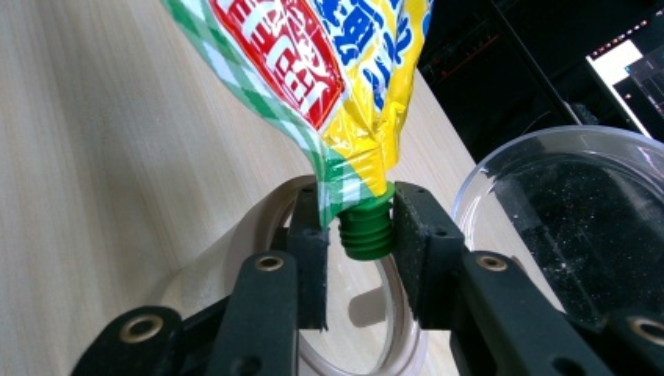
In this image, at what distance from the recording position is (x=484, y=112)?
1831 mm

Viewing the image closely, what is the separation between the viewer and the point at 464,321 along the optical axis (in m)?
0.07

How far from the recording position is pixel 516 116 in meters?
1.74

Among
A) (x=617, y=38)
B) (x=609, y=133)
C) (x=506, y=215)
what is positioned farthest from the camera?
(x=617, y=38)

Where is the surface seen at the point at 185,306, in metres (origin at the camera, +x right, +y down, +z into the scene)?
(-0.072, 0.058, 0.167)

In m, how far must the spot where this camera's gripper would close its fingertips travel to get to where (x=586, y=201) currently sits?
0.10

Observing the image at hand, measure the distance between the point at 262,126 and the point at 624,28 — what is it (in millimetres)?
1611

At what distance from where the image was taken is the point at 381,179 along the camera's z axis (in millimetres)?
85

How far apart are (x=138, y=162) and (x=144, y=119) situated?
0.03 m

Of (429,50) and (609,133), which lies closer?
(609,133)

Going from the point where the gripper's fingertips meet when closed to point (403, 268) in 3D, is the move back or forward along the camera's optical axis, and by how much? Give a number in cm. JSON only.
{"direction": "back", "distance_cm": 2.2}

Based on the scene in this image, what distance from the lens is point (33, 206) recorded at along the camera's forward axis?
147 millimetres

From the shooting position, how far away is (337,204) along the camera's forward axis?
0.265 feet

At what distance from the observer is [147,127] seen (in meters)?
0.20

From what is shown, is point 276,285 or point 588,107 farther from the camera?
point 588,107

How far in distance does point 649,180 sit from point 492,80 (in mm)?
1911

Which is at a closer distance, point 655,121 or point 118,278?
point 118,278

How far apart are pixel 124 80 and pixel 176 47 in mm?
57

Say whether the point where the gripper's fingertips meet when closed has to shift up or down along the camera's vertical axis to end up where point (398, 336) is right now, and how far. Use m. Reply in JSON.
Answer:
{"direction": "down", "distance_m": 0.049}

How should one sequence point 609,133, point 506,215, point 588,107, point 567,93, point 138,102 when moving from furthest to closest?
point 567,93 → point 588,107 → point 138,102 → point 506,215 → point 609,133

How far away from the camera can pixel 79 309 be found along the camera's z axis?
0.459ft

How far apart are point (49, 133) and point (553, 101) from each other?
123.4cm

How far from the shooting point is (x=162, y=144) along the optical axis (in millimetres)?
202

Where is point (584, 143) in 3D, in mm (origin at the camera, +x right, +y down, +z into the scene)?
(95, -17, 126)

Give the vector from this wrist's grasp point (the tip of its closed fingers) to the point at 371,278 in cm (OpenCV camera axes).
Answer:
(2.3, 6.4, 15.5)

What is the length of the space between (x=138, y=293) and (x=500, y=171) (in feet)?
0.56

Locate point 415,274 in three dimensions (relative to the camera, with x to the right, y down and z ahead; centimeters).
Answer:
(2.0, 2.1, 8.1)
